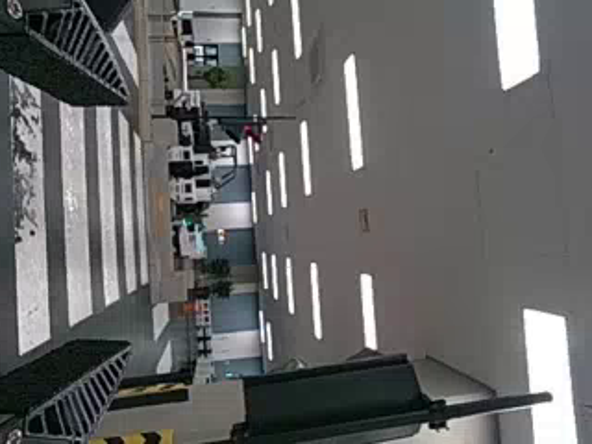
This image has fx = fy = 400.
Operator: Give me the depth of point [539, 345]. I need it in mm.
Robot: 2087 mm
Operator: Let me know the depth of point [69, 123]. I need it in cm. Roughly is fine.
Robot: 307 cm
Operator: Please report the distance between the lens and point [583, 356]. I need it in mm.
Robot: 1834 mm
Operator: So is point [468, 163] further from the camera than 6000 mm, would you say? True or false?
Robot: False
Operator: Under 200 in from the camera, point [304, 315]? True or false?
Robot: False
